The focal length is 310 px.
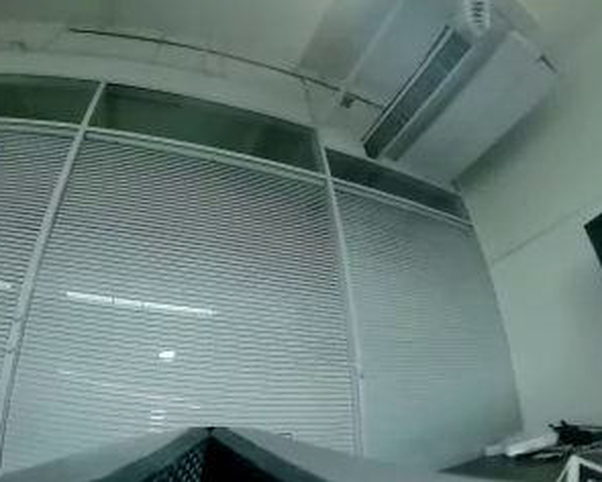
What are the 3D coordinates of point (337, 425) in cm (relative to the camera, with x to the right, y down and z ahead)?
(17.2, 69.5, 108.9)

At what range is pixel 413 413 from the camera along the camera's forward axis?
1.274m

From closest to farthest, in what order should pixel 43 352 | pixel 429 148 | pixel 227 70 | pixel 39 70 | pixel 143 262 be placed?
pixel 43 352 → pixel 143 262 → pixel 39 70 → pixel 227 70 → pixel 429 148

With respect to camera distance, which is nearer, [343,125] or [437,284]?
[437,284]

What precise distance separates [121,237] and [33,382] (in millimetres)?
606

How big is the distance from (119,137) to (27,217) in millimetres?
571

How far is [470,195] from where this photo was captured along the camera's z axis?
2391 mm

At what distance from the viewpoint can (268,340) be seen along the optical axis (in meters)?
1.117

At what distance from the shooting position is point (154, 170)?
1.243 meters

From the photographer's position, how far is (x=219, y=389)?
0.936m

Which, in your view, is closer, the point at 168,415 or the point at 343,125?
the point at 168,415

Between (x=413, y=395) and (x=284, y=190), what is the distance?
1.128 m

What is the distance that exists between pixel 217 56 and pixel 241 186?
1203 mm

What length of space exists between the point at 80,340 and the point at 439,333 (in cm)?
164.2

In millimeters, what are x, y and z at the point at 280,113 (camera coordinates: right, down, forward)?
(-101, -798, 1898)

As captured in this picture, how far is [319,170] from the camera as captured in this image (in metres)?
1.761

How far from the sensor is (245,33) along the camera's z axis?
1.950 m

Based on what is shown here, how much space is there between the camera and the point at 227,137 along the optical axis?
1.583 m

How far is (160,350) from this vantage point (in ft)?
2.942

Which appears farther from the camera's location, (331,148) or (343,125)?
(343,125)

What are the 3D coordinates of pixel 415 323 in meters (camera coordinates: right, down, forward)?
(0.576, 0.394, 1.529)

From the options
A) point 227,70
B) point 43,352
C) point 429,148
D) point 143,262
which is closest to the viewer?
point 43,352

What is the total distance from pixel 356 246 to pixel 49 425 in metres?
1.491
